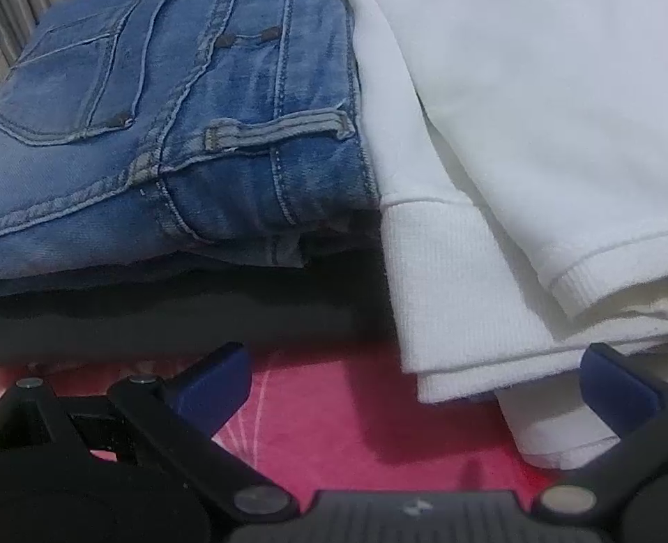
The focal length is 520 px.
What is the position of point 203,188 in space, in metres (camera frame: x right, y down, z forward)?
(-0.052, -0.032, 0.201)

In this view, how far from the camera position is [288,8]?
26.1 cm

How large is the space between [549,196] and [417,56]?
0.343ft

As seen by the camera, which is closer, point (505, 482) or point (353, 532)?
point (353, 532)

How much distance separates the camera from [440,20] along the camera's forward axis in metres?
0.24

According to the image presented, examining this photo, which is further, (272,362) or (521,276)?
(272,362)

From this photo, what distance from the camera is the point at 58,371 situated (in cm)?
27.6

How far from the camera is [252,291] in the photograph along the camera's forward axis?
0.25m

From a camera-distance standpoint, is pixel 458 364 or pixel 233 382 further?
pixel 458 364

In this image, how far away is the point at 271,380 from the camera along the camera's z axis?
28.9 centimetres

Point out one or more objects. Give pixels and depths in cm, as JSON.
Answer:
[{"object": "folded jeans", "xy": [154, 139], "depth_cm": 20.3}]

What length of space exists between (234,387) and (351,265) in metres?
0.13

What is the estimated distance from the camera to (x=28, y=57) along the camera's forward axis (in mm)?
272

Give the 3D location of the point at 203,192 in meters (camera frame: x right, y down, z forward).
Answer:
(-0.052, -0.031, 0.201)

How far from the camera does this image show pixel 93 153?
0.686 feet

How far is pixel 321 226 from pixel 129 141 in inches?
3.67

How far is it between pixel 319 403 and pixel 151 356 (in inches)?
3.65

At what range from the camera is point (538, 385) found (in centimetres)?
24.0
